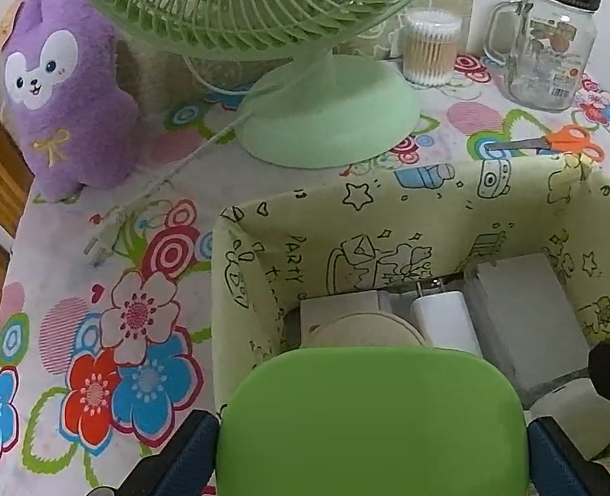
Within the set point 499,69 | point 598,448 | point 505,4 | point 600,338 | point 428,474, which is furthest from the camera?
point 499,69

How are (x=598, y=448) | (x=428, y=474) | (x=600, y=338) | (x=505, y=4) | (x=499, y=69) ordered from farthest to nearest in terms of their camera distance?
(x=499, y=69) → (x=505, y=4) → (x=600, y=338) → (x=598, y=448) → (x=428, y=474)

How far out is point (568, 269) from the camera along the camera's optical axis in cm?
19.3

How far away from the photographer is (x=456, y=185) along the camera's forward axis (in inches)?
6.73

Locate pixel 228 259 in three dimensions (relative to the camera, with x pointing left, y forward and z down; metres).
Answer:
(0.031, 0.162, 0.004)

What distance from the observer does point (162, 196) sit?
33.5 centimetres

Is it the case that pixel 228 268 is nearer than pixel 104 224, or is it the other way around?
pixel 228 268

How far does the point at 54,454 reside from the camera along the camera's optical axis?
0.701 ft

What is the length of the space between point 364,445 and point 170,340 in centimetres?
18.9

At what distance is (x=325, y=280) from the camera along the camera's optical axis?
211mm

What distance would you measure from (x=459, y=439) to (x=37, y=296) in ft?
1.151

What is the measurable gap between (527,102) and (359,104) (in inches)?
6.91

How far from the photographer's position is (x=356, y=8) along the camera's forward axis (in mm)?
196

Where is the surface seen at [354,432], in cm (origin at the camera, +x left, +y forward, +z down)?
(-1.2, 9.7, 4.9)

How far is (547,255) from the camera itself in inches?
8.30

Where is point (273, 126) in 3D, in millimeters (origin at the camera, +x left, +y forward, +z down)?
(29, 337, -106)

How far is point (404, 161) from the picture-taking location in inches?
12.37

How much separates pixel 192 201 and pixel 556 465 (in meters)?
0.310

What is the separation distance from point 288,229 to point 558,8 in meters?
0.313

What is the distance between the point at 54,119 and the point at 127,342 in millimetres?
209

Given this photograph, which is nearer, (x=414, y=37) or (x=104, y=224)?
(x=104, y=224)

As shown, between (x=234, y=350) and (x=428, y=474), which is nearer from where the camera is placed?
(x=428, y=474)

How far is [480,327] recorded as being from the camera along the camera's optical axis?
19.1cm
